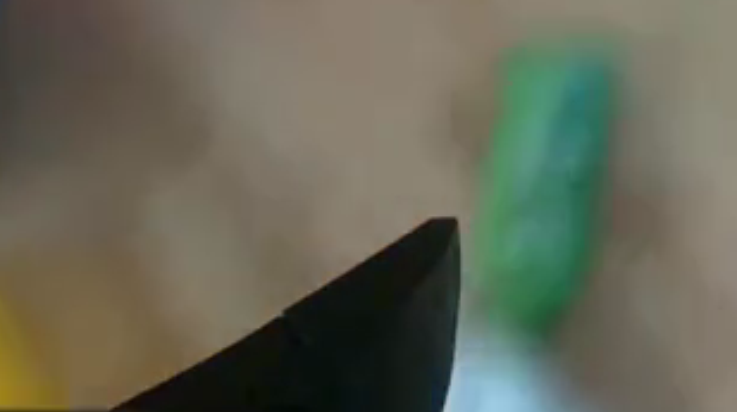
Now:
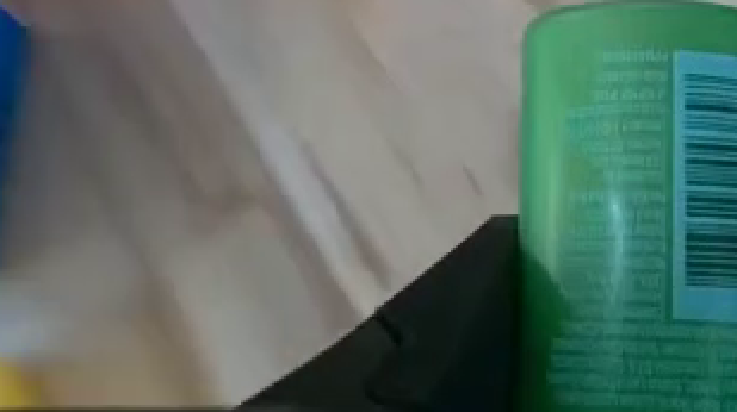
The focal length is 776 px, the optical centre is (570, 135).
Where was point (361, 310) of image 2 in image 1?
[309, 235]
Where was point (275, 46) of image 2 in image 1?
[237, 23]
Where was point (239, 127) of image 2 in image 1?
[203, 87]
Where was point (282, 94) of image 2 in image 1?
[243, 62]
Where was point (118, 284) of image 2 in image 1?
[84, 212]
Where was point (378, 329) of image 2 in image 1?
on the gripper
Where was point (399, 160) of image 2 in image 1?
[345, 120]
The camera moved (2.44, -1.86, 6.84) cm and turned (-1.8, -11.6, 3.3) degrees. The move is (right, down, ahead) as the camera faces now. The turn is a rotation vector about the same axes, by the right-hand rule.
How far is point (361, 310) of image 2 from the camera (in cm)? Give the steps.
Same point in image 1: (309, 235)
Lens distortion: small
Corrected for the turn = (309, 235) rotated by (1.8, 11.6, -3.3) degrees = (481, 216)
Disparity in x = 481 - 361 = 120 px
Pixels from centre = 481 - 570 = -89 px
Depth = (focal length * move right - pixels from centre * move ahead) / disparity = (776 * 2.44 - (-89) * 6.84) / 120 = (1893.44 - (-608.76)) / 120 = 2502.2 / 120 = 20.9 cm
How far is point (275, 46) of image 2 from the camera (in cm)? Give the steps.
Same point in image 1: (237, 23)
Lens distortion: small
Corrected for the turn = (237, 23) rotated by (1.8, 11.6, -3.3) degrees = (403, 20)
Disparity in x = 403 - 275 = 128 px
Pixels from centre = 403 - 570 = -167 px
Depth = (focal length * move right - pixels from centre * move ahead) / disparity = (776 * 2.44 - (-167) * 6.84) / 128 = (1893.44 - (-1142.28)) / 128 = 3035.72 / 128 = 23.7 cm
